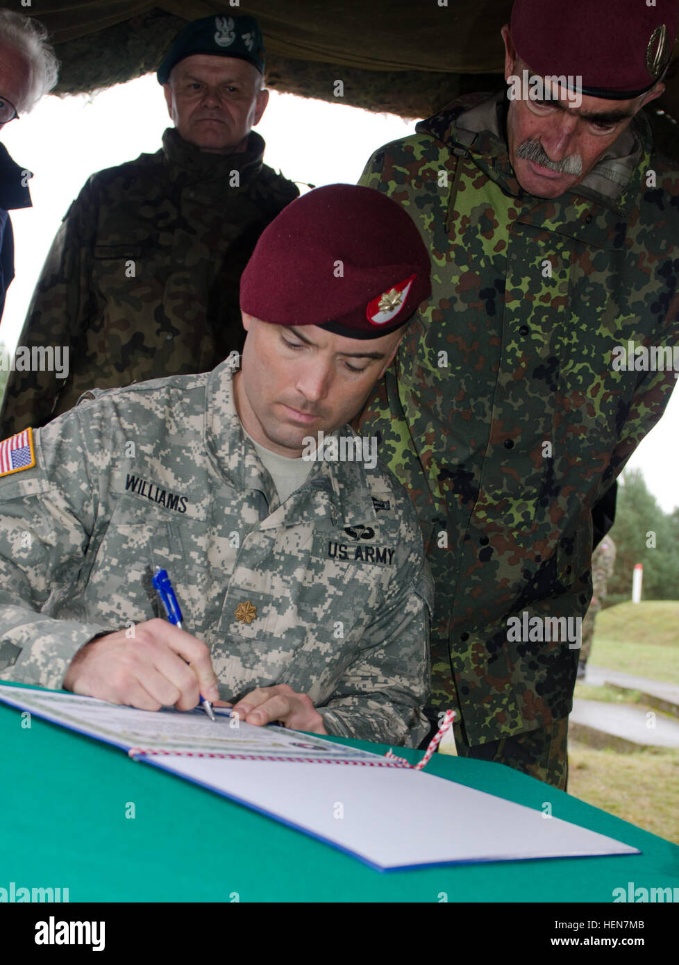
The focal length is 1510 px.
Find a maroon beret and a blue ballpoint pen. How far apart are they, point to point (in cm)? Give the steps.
Maroon beret: pixel (339, 264), depth ≈ 155.8 cm
Blue ballpoint pen: pixel (175, 615), depth ≈ 143.0 cm
Offset in the image plane ≈ 38.3 cm
Depth offset = 155.8 - 143.0 = 12.8 cm
Straight-line distance = sqrt(offset in the image plane^2 + depth offset^2) = sqrt(38.3^2 + 12.8^2) = 40.4 cm
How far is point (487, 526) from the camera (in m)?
1.987
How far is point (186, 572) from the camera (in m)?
1.601
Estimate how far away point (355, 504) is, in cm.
169.1
